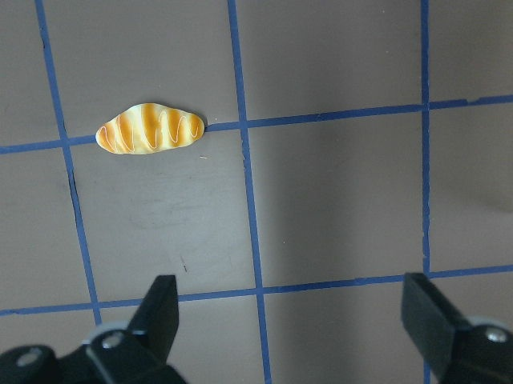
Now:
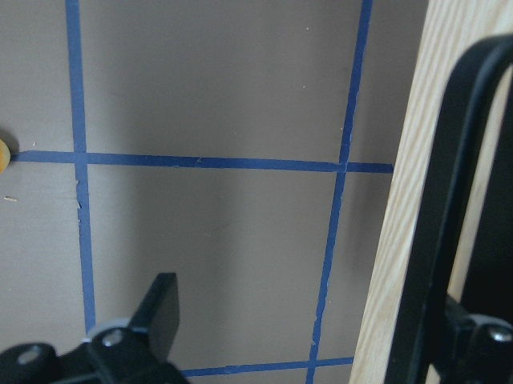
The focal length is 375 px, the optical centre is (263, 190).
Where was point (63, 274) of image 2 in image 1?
[236, 208]
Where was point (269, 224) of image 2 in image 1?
[375, 158]
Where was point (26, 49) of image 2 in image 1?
[209, 60]
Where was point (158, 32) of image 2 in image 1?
[285, 34]
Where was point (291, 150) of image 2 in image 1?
[384, 99]
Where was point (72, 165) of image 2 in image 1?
[238, 130]
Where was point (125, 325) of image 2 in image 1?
on the gripper
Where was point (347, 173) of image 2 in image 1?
[430, 110]
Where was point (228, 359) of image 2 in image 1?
[357, 272]
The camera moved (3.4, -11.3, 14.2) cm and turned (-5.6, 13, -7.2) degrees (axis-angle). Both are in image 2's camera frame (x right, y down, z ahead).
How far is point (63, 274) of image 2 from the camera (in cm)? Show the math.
In image 1: (236, 208)
Lens distortion: small
Without the rotation = (236, 208) rotated by (5.6, -13, 7.2) degrees = (148, 162)
Parallax in y = 162 − 274 = -112 px
Pixels from centre = 162 − 190 = -28 px
Depth = (focal length × move down − pixels from centre × move ahead) ÷ parallax = (375 × (-11.3) − (-28) × 14.2) ÷ (-112) = (-4237.5 − (-397.6)) ÷ (-112) = -3839.9 ÷ (-112) = 34.3 cm
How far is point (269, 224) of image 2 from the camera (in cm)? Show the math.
In image 1: (375, 158)
Lens distortion: small
Without the rotation = (375, 158) rotated by (5.6, -13, 7.2) degrees = (293, 131)
Parallax in y = 131 − 224 = -93 px
Pixels from centre = 131 − 190 = -59 px
Depth = (focal length × move down − pixels from centre × move ahead) ÷ parallax = (375 × (-11.3) − (-59) × 14.2) ÷ (-93) = (-4237.5 − (-837.8)) ÷ (-93) = -3399.7 ÷ (-93) = 36.6 cm
